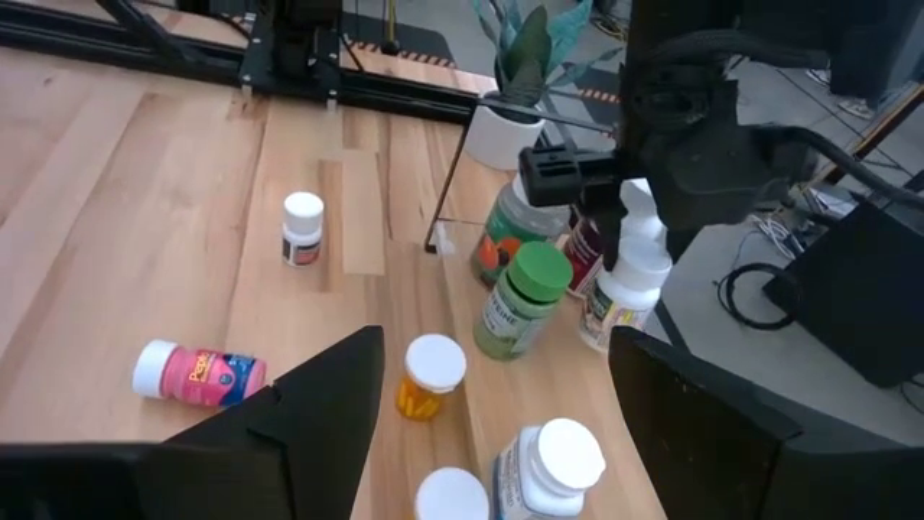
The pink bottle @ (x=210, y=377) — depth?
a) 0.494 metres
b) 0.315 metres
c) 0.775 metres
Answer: b) 0.315 metres
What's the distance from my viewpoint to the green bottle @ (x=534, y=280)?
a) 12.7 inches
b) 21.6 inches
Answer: a) 12.7 inches
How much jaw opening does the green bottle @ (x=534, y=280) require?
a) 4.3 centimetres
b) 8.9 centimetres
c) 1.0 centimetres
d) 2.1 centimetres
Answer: a) 4.3 centimetres
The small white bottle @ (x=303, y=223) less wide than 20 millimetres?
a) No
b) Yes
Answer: a) No
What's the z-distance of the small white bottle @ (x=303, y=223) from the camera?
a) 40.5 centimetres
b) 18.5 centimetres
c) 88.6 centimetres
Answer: a) 40.5 centimetres
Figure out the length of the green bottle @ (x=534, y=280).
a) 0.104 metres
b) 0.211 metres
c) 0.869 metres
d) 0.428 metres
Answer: a) 0.104 metres
